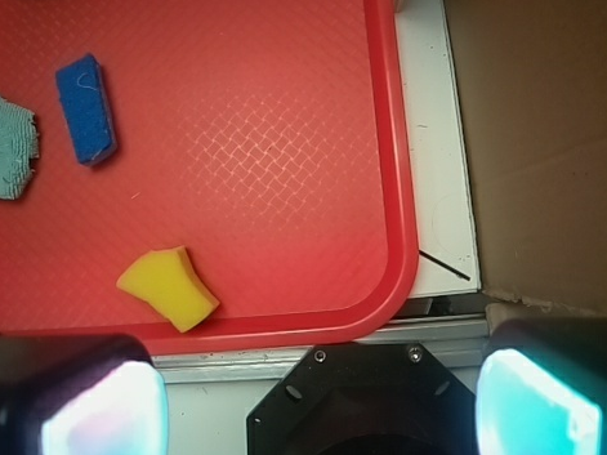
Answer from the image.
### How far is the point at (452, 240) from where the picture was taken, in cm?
The point at (452, 240) sits about 28.9 cm away.

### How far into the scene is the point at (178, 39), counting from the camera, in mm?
Roughly 299 mm.

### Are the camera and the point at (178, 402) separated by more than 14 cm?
Yep

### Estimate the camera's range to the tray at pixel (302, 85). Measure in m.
It's about 0.295 m away.

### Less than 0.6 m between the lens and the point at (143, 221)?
Yep

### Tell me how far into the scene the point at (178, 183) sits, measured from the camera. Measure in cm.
About 29.4 cm from the camera.

